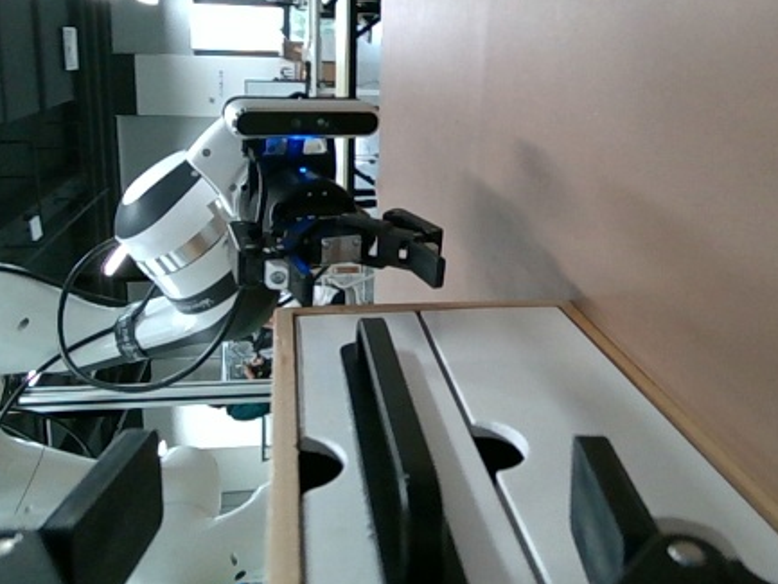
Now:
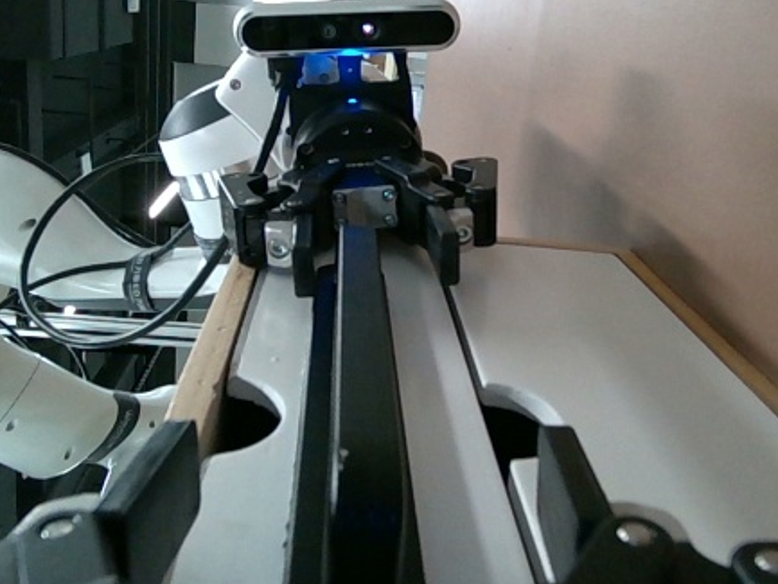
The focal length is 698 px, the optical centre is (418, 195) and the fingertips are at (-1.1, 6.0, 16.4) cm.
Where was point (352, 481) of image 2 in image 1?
[414, 489]
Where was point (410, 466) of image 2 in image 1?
[433, 481]
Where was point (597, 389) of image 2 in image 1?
[552, 419]
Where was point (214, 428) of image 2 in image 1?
[300, 474]
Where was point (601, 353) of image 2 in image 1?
[550, 389]
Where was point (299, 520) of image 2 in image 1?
[376, 521]
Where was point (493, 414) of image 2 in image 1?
[480, 440]
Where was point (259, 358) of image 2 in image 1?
[317, 422]
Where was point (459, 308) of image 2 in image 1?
[446, 365]
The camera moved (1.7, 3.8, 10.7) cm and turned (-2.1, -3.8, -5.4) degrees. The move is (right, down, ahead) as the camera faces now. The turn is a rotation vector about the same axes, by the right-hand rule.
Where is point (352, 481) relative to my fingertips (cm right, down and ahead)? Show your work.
Match in image 1: (414, 489)
Lens distortion: small
Corrected for the turn = (414, 489) rotated by (2.1, 3.8, 5.4) degrees = (434, 460)
Parallax in x = 434 - 352 = 82 px
Pixels from centre = 434 - 418 = 16 px
Depth = (focal length × move right - pixels from centre × move ahead) / parallax = (698 × 1.7 - 16 × 10.7) / 82 = (1186.6 - 171.2) / 82 = 1015.4 / 82 = 12.4 cm
Right of the camera = (x - centre x) × depth / focal length = (352 - 418) × 12.4 / 698 = -1.2 cm
Down from the camera = (y - centre y) × depth / focal length = (481 - 195) × 12.4 / 698 = 5.1 cm
Offset = (right, down, depth) - fingertips = (-1.2, 5.1, 12.4) - (-1.1, 6.0, 16.4) = (-0.1, -0.9, -4.0) cm
Between the fingers? maybe
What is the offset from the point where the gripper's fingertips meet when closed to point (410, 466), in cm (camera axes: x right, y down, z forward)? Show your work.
Match in image 1: (433, 481)
Lens distortion: small
Corrected for the turn = (433, 481) rotated by (2.1, 3.8, 5.4) degrees = (453, 455)
Parallax in x = 453 - 410 = 43 px
Pixels from centre = 453 - 418 = 35 px
Depth = (focal length × move right - pixels from centre × move ahead) / parallax = (698 × 1.7 - 35 × 10.7) / 43 = (1186.6 - 374.5) / 43 = 812.1 / 43 = 18.9 cm
Right of the camera = (x - centre x) × depth / focal length = (410 - 418) × 18.9 / 698 = -0.2 cm
Down from the camera = (y - centre y) × depth / focal length = (466 - 195) × 18.9 / 698 = 7.3 cm
Offset = (right, down, depth) - fingertips = (-0.2, 7.3, 18.9) - (-1.1, 6.0, 16.4) = (0.9, 1.3, 2.5) cm
Between the fingers? no
